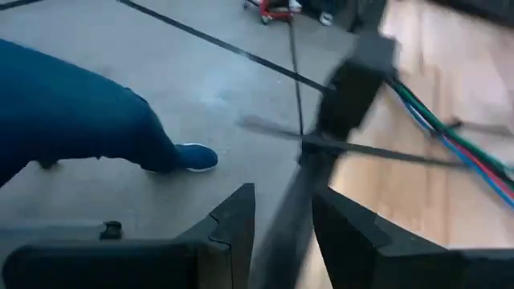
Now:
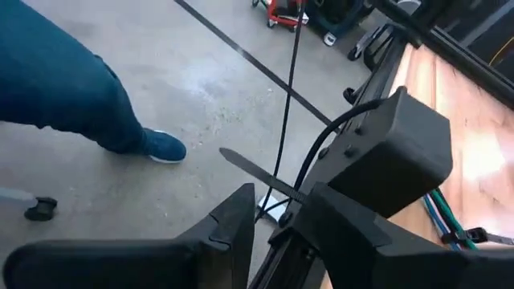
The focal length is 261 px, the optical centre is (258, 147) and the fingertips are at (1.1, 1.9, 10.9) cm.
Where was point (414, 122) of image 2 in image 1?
[368, 48]
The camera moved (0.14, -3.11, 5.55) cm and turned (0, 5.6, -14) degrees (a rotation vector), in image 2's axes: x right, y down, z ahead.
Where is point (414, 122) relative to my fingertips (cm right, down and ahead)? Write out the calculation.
Match in image 1: (368, 48)
Lens distortion: small
Without the rotation = (368, 48) rotated by (0, -5.6, 14) degrees = (359, 77)
Disparity in x = 359 − 414 = -55 px
Pixels from centre = 359 − 258 = 101 px
Depth = (focal length × move right − pixels from centre × move ahead) / disparity = (261 × 0.14 − 101 × 5.55) / (-55) = (36.54 − 560.55) / (-55) = -524.01 / (-55) = 9.5 cm
Right of the camera = (x − centre x) × depth / focal length = (414 − 258) × 9.5 / 261 = 5.7 cm
Down from the camera = (y − centre y) × depth / focal length = (122 − 147) × 9.5 / 261 = -0.9 cm
Offset = (right, down, depth) − fingertips = (5.7, -0.9, 9.5) − (1.1, 1.9, 10.9) = (4.6, -2.8, -1.4) cm
Would the fingertips close on that exact spot? no
